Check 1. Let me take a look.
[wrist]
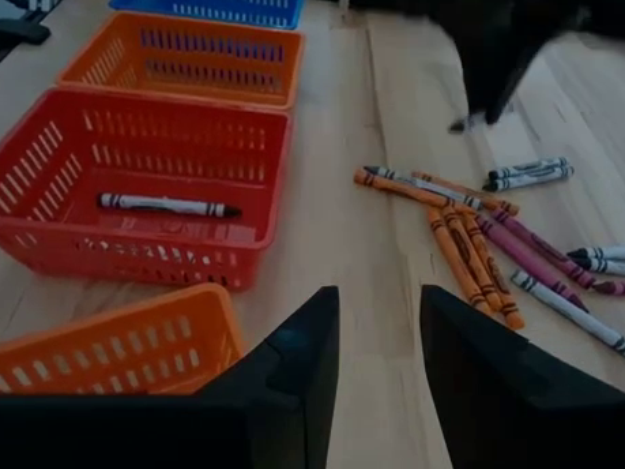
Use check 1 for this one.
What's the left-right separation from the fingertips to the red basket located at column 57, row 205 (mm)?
181 mm to the left
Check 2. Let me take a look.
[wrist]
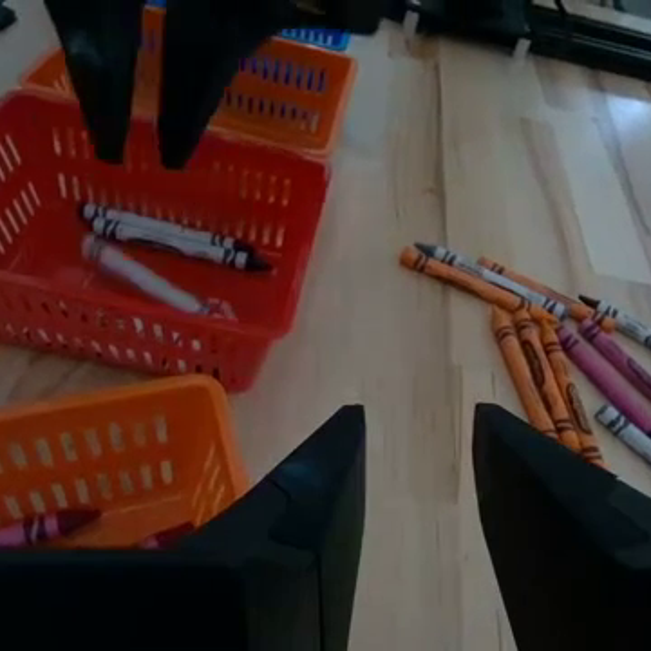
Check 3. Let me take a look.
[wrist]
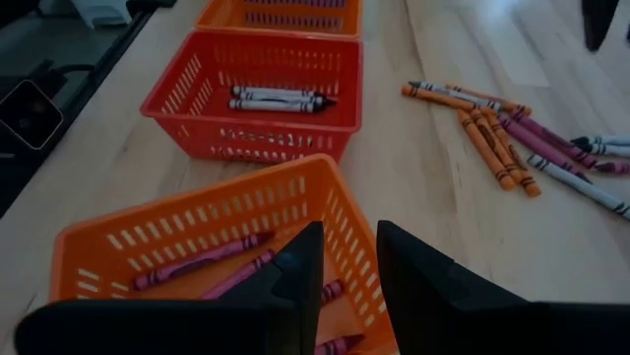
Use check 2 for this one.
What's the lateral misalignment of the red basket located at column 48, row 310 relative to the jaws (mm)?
127 mm to the left
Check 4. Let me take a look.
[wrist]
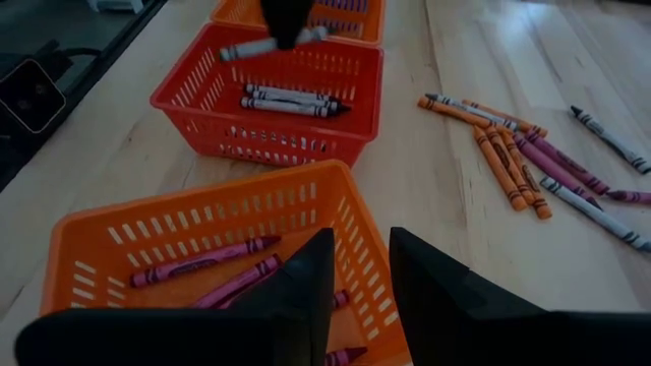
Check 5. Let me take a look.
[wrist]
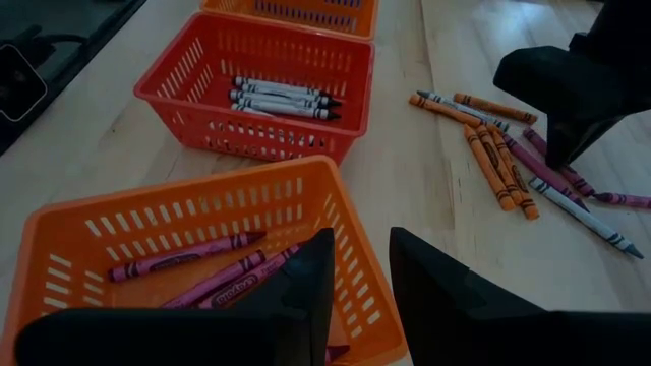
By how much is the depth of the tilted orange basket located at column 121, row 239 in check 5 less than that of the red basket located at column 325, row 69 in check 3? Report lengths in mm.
114 mm
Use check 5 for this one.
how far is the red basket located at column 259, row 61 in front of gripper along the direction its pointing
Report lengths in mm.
about 223 mm
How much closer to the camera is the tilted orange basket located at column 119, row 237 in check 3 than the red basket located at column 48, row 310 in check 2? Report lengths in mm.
39 mm
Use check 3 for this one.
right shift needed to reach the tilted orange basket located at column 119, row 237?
no
